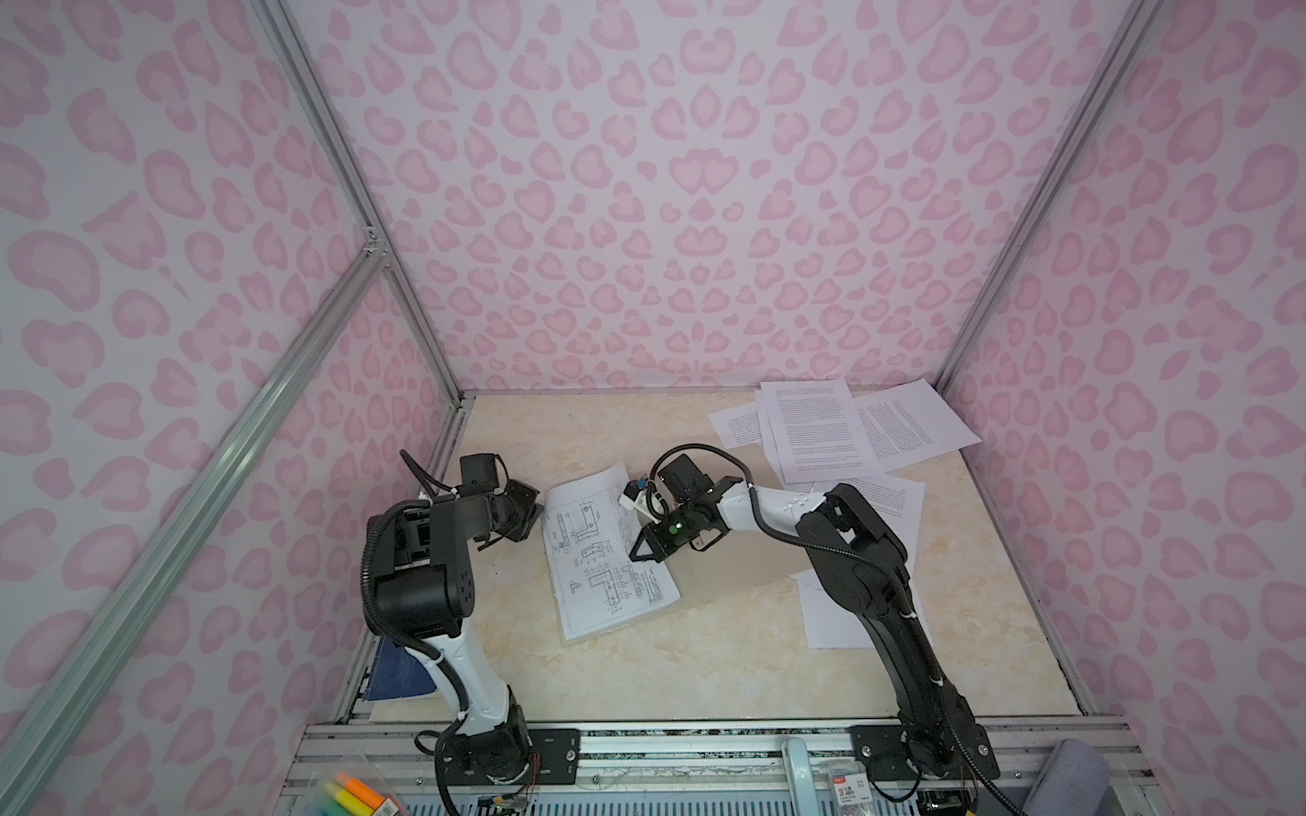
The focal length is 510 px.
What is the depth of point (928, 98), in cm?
80.8
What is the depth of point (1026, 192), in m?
0.908
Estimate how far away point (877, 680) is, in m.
0.829
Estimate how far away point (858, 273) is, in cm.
103.1
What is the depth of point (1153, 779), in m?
0.729
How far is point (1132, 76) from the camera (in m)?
0.742
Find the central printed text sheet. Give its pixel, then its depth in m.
(818, 433), 1.151 m
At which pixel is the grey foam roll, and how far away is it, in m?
(1075, 780), 0.694 m
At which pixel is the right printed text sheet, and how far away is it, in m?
(907, 423), 1.170 m
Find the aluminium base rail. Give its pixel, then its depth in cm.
(801, 766), 70.1 cm
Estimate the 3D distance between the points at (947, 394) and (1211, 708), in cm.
74.3
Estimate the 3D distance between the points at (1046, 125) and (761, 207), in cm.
46.3
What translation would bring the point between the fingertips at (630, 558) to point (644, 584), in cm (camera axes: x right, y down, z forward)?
2.6, 4.1, -2.2
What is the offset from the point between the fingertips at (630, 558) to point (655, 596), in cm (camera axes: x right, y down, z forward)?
4.7, 5.8, -3.7
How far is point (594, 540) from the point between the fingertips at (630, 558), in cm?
8.3
